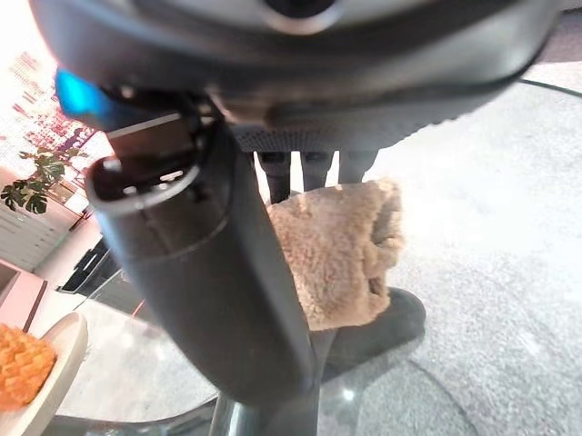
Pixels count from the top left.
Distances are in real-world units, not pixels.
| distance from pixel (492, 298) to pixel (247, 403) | 0.479 m |
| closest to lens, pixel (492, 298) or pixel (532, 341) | pixel (532, 341) |
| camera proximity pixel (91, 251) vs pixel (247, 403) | pixel (247, 403) |
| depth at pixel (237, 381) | 0.092 m |
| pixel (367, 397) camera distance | 0.463 m |
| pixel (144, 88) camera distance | 0.051 m |
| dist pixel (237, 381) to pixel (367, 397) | 0.465 m |
